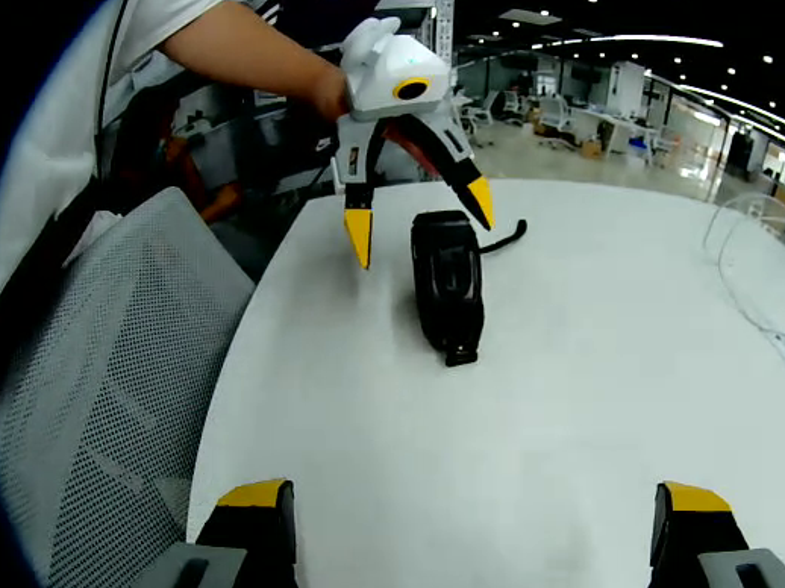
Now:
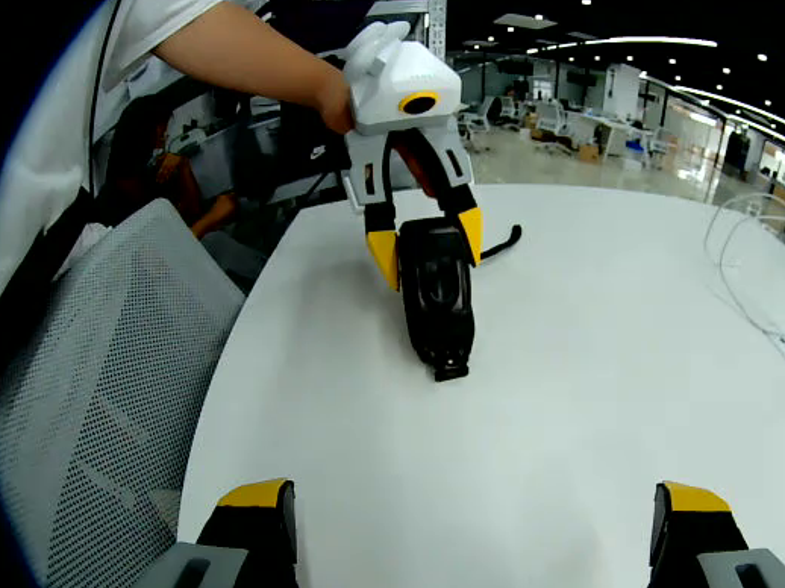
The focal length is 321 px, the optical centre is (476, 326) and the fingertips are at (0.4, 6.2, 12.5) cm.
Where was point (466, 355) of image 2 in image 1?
[476, 342]
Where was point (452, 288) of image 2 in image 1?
[464, 278]
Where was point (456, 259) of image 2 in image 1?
[469, 250]
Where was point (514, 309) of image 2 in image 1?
[520, 302]
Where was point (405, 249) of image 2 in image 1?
[420, 238]
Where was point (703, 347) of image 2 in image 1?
[701, 342]
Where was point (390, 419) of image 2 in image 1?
[399, 404]
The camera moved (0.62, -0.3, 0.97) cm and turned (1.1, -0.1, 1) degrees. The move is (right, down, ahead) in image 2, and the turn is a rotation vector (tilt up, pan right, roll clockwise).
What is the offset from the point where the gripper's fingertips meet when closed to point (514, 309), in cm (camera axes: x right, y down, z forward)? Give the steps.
In image 1: (520, 302)
Lens distortion: small
Corrected for the turn = (520, 302) rotated by (-1.1, 0.1, -1) degrees = (520, 307)
Disparity in x = 520 − 514 = 6 px, too small to triangulate
Depth by eye ≈ 27.9 cm
Right of the camera = (x − centre x) × depth / focal length = (514 − 476) × 27.9 / 321 = 3.3 cm
Down from the camera = (y − centre y) × depth / focal length = (309 − 326) × 27.9 / 321 = -1.5 cm
From the fingertips = (right, down, depth) − fingertips = (3.3, -1.5, 27.9) − (0.4, 6.2, 12.5) = (2.9, -7.7, 15.4) cm
Between the fingers? no
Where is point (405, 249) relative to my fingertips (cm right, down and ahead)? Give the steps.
In image 1: (420, 238)
Lens distortion: too large to triangulate
Depth by eye ≈ 21.5 cm
Right of the camera ≈ -5.0 cm
Down from the camera ≈ -5.3 cm
From the fingertips = (right, down, depth) − fingertips = (-5.0, -5.3, 21.5) − (0.4, 6.2, 12.5) = (-5.4, -11.5, 9.0) cm
Between the fingers? no
